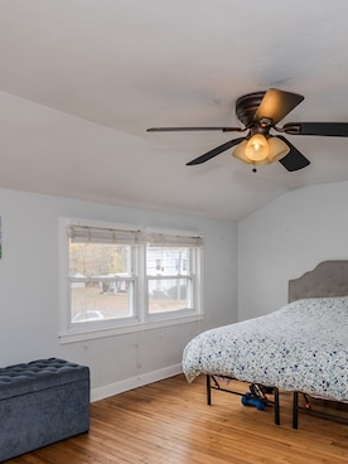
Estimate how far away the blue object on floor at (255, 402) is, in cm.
388.7
